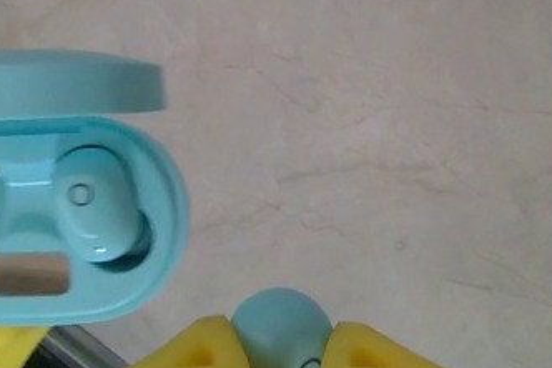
Before I do anything, I need to know how wide the earbud near (100, 215) is. Use a full sentence.
Answer: A gripper closing on the earbud near (100, 215) needs an opening of about 1.5 cm.
Along its longest axis, how long is the earbud near (100, 215)? Use a full sentence.
Answer: Based on the photo, the length of the earbud near (100, 215) is estimated at 2.1 cm.
please estimate depth for the earbud near (100, 215)
Use a full sentence.
Answer: The distance between the lens and the earbud near (100, 215) is 12.0 cm.
